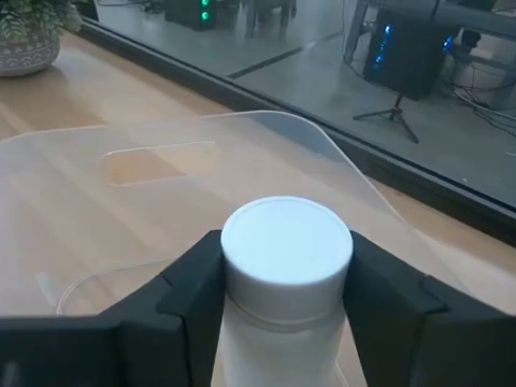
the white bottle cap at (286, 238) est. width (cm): 3.1
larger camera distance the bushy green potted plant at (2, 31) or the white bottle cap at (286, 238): bushy green potted plant
